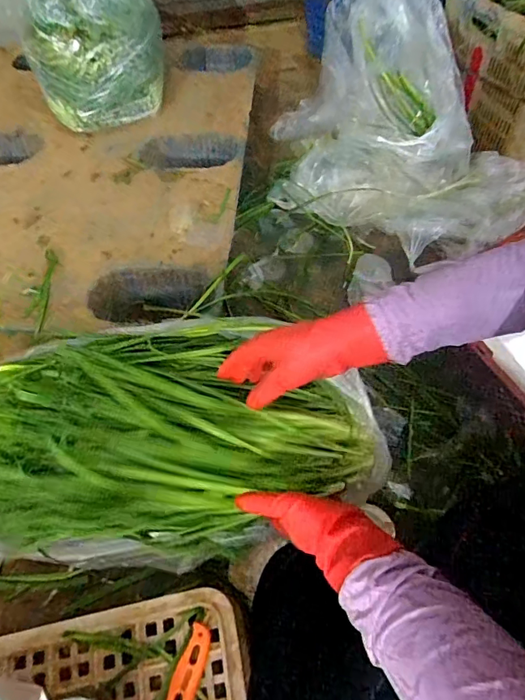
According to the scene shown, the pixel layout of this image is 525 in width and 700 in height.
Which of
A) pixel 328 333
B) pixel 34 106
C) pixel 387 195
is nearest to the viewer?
pixel 328 333

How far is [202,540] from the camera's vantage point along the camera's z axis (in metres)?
0.521

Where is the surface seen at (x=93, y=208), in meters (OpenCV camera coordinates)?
(-0.335, -0.281, 0.859)

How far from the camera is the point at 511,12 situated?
0.805 m

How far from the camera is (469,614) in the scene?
0.326m

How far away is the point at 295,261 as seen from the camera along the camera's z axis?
950mm

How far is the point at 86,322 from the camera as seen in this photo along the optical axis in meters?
0.748

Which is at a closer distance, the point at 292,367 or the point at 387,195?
the point at 292,367

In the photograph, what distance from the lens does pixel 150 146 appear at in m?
0.957

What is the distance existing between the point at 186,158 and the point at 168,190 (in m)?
0.159

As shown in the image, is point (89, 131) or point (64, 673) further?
point (89, 131)

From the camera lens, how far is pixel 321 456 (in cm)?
53.7

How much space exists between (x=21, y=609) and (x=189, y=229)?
0.641m

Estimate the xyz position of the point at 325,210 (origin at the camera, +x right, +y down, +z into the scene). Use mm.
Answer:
(138, -307, 953)

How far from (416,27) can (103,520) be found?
3.198 feet

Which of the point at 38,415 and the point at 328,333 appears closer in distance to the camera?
the point at 328,333

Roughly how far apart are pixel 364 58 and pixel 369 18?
8.3 cm

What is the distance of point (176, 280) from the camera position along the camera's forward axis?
81.6 cm

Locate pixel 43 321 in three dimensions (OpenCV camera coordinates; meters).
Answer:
(-0.363, -0.050, 0.739)

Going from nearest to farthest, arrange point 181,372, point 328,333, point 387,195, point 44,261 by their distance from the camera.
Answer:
point 328,333 → point 181,372 → point 44,261 → point 387,195

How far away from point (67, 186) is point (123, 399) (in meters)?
0.573

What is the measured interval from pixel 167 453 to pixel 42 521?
145mm

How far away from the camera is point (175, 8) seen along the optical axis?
4.427 feet
